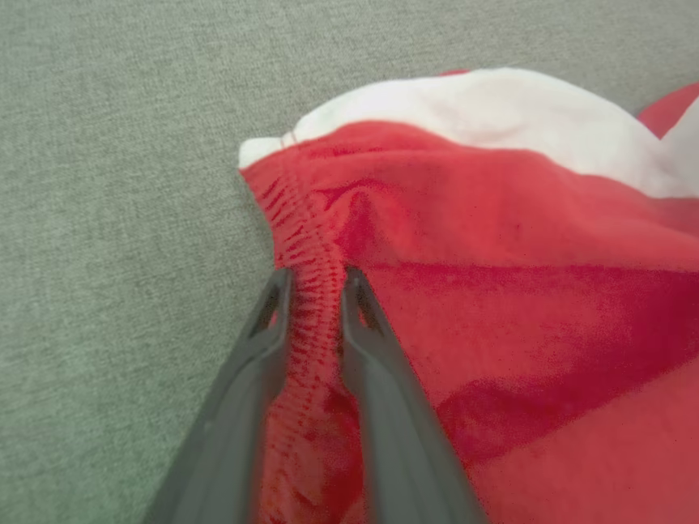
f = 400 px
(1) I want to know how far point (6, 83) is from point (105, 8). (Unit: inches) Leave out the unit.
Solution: 2.0
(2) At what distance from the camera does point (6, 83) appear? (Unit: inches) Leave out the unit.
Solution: 4.9
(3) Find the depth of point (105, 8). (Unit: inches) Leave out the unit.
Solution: 5.7
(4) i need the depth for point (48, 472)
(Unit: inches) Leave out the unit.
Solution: 3.8
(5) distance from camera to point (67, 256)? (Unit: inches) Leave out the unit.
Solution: 4.4
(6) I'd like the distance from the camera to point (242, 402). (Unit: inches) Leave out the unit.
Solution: 2.6
